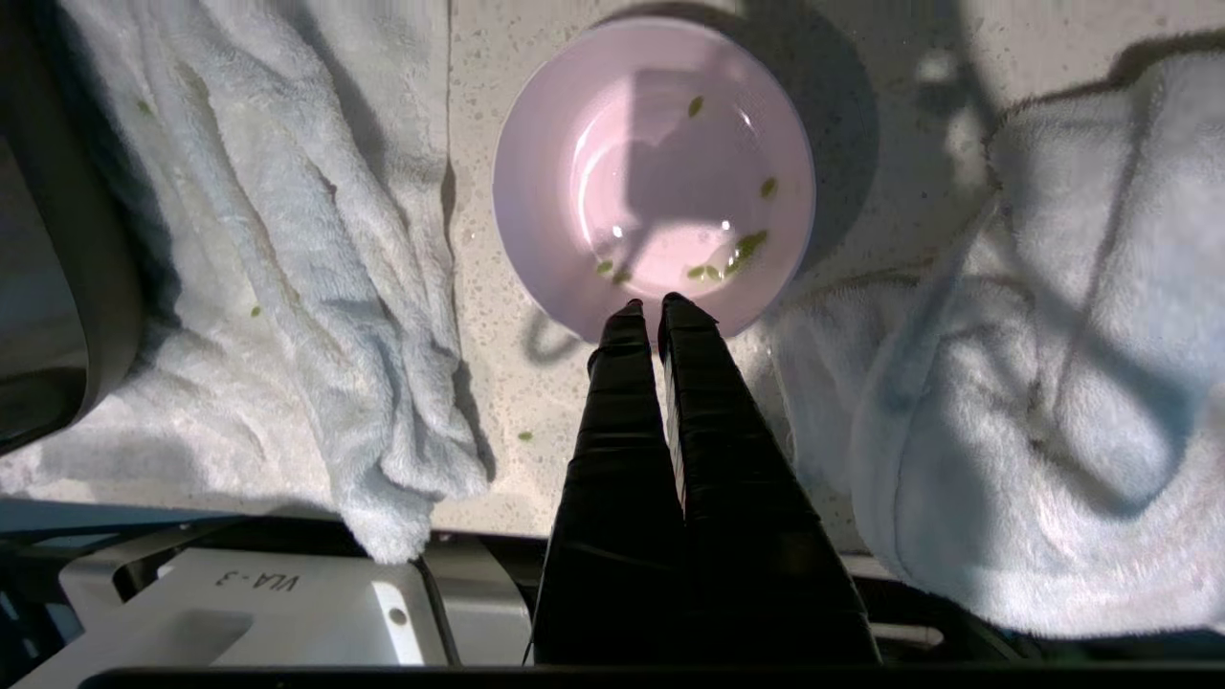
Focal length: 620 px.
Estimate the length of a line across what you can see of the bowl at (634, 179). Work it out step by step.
Real size: about 12.0 cm
Edge pixels: (491, 187), (814, 171)
Apparent size = sqrt((814 - 491)^2 + (187 - 171)^2) = 323 px
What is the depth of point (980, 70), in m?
0.219
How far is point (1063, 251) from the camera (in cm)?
20.6
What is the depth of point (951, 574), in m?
0.239
